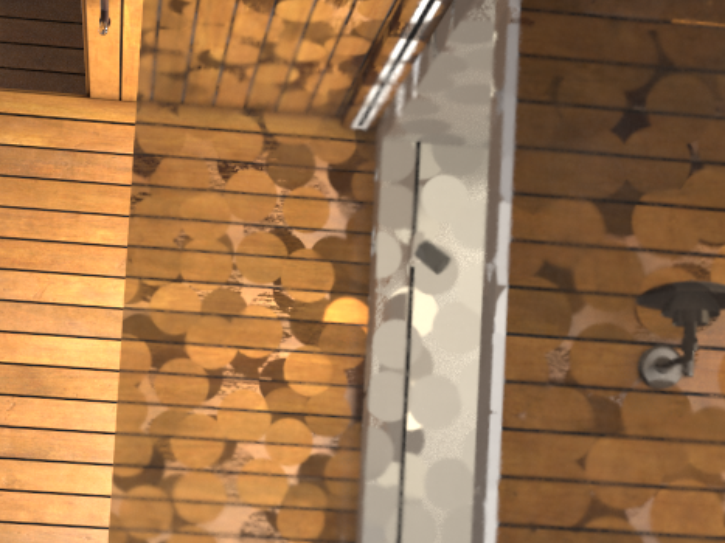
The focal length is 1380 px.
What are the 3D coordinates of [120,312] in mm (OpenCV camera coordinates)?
(-1027, 169, 5818)

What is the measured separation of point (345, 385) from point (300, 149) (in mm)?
240

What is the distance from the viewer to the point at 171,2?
4.61ft

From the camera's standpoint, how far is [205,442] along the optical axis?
1322 millimetres

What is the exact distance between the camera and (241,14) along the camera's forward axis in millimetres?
1416

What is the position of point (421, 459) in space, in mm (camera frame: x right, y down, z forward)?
(59, 185, 1357)

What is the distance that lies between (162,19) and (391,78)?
0.24 meters

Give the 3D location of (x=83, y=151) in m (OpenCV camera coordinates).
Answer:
(-1.20, -0.52, 5.95)

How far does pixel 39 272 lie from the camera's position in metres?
5.81

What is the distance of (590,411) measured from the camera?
140cm

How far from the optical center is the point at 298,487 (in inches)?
52.4

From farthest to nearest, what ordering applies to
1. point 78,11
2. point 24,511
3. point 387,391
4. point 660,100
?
point 78,11 > point 24,511 > point 660,100 > point 387,391

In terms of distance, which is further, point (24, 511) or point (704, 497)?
point (24, 511)

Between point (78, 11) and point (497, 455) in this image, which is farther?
point (78, 11)

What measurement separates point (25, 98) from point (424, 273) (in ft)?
15.9

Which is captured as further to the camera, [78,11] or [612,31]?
[78,11]

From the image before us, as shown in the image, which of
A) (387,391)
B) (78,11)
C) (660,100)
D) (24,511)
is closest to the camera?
(387,391)

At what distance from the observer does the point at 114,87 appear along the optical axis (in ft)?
19.2

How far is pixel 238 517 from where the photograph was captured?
4.31 feet

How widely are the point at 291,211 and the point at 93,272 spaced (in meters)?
4.57

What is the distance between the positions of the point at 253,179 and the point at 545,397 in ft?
1.19

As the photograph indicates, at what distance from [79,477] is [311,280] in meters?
4.50

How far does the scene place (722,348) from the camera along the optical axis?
1435 millimetres
